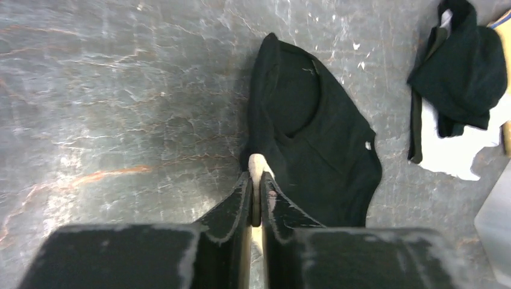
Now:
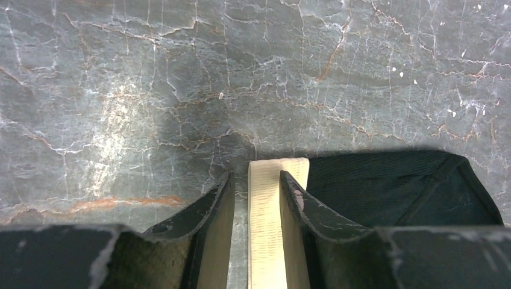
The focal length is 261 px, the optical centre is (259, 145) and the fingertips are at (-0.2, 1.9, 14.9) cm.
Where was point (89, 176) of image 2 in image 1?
[82, 159]
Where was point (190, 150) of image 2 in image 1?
[149, 132]
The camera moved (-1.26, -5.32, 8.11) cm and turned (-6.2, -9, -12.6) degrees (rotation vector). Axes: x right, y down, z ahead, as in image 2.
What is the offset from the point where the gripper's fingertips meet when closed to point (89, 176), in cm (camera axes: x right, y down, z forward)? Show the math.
In image 1: (82, 159)
Lens distortion: small
Without the rotation = (82, 159) rotated by (6.2, 9, 12.6) degrees = (139, 99)
Shift in y = 99 - 176 = -77 px
Pixels from centre = 99 - 145 = -46 px
Depth = (focal length * move down - pixels from centre * move ahead) / shift = (261 * (-5.32) - (-46) * 8.11) / (-77) = (-1388.52 - (-373.06)) / (-77) = -1015.46 / (-77) = 13.2 cm
Right of the camera = (x - centre x) * depth / focal length = (89 - 259) * 13.2 / 261 = -8.6 cm
Down from the camera = (y - centre y) * depth / focal length = (176 - 145) * 13.2 / 261 = 1.6 cm
From the fingertips = (right, down, depth) - fingertips = (-8.6, 1.6, 13.2) - (-0.2, 1.9, 14.9) = (-8.4, -0.3, -1.7) cm
Between the fingers? no
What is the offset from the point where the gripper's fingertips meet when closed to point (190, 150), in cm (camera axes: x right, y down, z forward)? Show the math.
In image 1: (149, 132)
Lens distortion: small
Without the rotation = (149, 132) rotated by (6.2, 9, 12.6) degrees = (201, 86)
Shift in y = 86 - 150 = -64 px
Pixels from centre = 86 - 145 = -59 px
Depth = (focal length * move down - pixels from centre * move ahead) / shift = (261 * (-5.32) - (-59) * 8.11) / (-64) = (-1388.52 - (-478.49)) / (-64) = -910.03 / (-64) = 14.2 cm
Right of the camera = (x - centre x) * depth / focal length = (190 - 259) * 14.2 / 261 = -3.8 cm
Down from the camera = (y - centre y) * depth / focal length = (150 - 145) * 14.2 / 261 = 0.3 cm
From the fingertips = (right, down, depth) - fingertips = (-3.8, 0.3, 14.2) - (-0.2, 1.9, 14.9) = (-3.6, -1.6, -0.7) cm
Between the fingers? maybe
